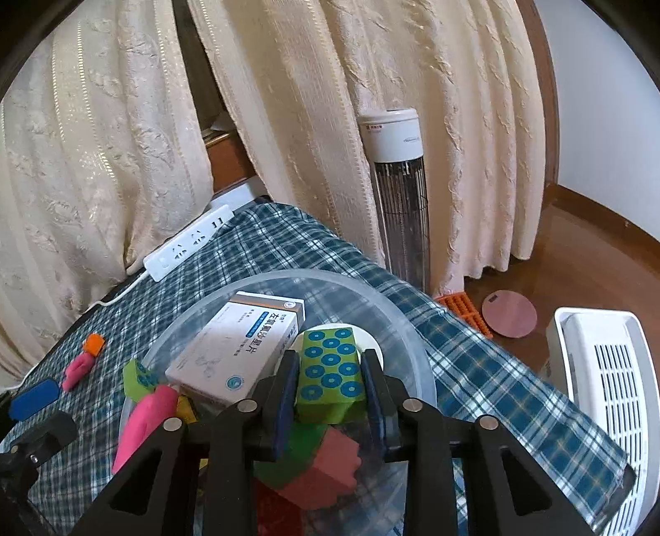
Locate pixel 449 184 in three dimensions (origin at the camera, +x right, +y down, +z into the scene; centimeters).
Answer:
(33.0, -23.8, 63.5)

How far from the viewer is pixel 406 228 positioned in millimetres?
572

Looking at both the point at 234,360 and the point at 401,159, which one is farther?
the point at 401,159

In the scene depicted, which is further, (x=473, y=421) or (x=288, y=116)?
(x=288, y=116)

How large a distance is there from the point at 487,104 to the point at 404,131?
0.518m

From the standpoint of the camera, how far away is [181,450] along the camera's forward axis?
0.050 m

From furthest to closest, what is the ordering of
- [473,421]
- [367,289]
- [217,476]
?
[367,289] → [473,421] → [217,476]

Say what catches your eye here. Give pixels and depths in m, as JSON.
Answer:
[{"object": "green dotted block", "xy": [330, 372], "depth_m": 0.109}]

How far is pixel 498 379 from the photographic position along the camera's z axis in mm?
117

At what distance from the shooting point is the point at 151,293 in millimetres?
343

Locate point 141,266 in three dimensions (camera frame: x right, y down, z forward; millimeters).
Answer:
(-363, -12, 399)

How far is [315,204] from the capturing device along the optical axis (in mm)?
524

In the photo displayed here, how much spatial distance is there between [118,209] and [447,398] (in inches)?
21.46

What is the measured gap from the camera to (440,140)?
1.890 ft

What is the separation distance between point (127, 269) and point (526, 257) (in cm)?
154.1

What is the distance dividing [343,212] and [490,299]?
0.883 metres

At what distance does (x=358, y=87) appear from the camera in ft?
1.400

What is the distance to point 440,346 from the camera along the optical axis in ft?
0.491
